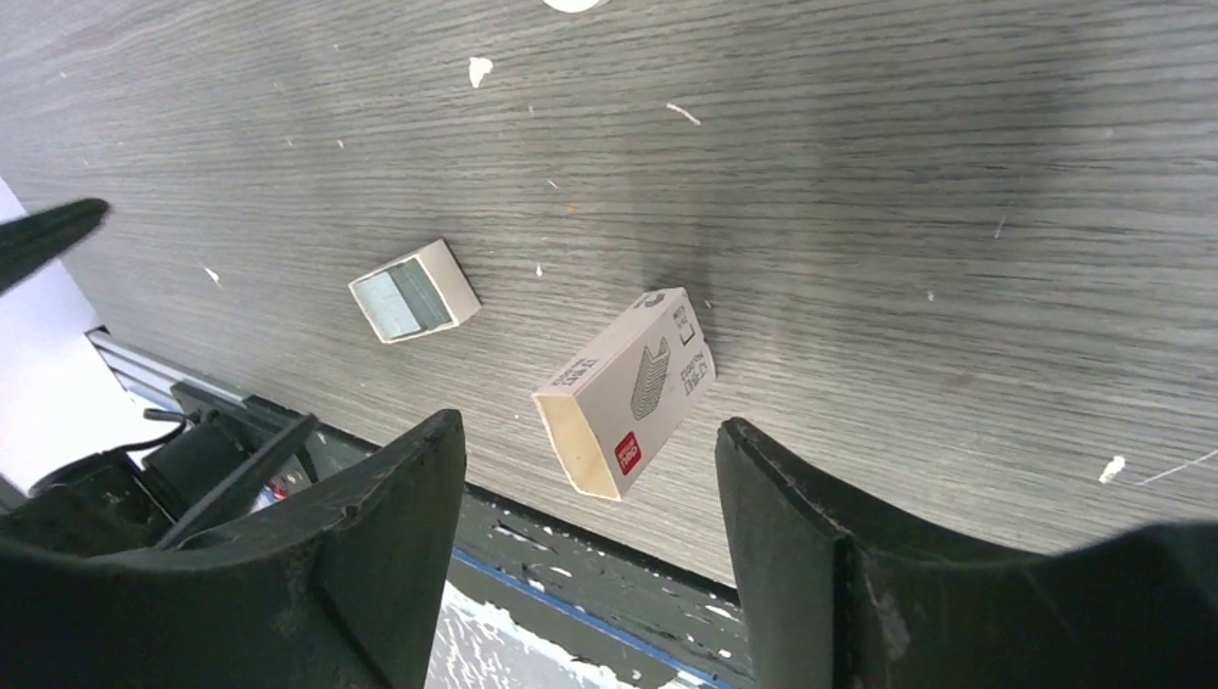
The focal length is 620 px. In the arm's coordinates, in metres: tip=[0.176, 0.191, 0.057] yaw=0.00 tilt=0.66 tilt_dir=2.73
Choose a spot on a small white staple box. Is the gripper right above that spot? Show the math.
Small white staple box: at (615, 402)
Spot straight below the gripper: (589, 427)
Gap right in the image ≈ 0.004 m
Gap up in the image ≈ 0.005 m
Image right, in the arm's axes = (cos(yaw), sin(yaw)) = (cos(0.00), sin(0.00)) = (1.000, 0.000)
Image up, in the arm's axes = (-sin(yaw), cos(yaw)) = (0.000, 1.000)
Move = gap right * image right + gap up * image up = 0.004 * (1.000, 0.000) + 0.005 * (0.000, 1.000) = (0.004, 0.005) m
New position = tip + move = (0.176, 0.191) + (0.004, 0.005) = (0.180, 0.196) m
Length of the move = sqrt(0.004^2 + 0.005^2) = 0.006 m
Lined up (within 0.02 m)? 0.006 < 0.02, so yes
